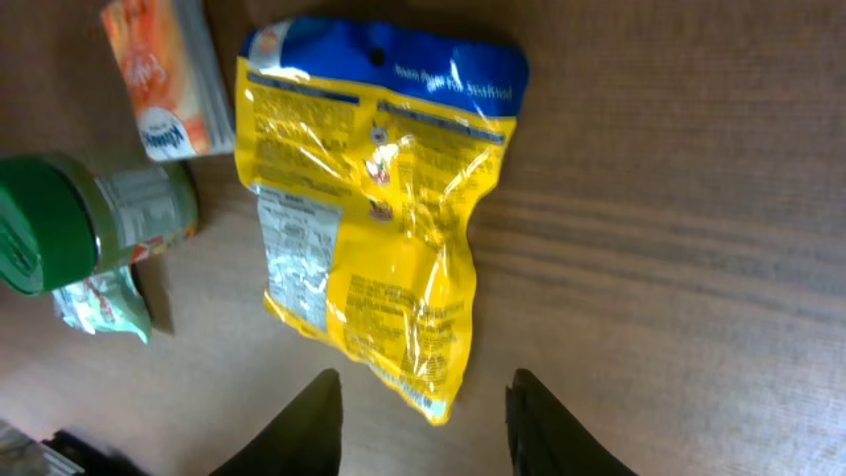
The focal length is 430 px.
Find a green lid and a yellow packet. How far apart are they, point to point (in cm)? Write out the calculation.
Green lid: at (48, 249), depth ≈ 19.1 cm
Yellow packet: at (377, 105), depth ≈ 17.0 cm
Offset across the image ≈ 16.1 cm
Depth offset = 19.1 − 17.0 = 2.1 cm
Total distance = √(offset across the image² + depth offset²) = √(16.1² + 2.1²) = 16.2 cm
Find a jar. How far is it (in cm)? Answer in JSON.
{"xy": [86, 222], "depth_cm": 20.2}
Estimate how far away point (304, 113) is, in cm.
18.2
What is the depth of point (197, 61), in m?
0.199
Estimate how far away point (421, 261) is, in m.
0.178
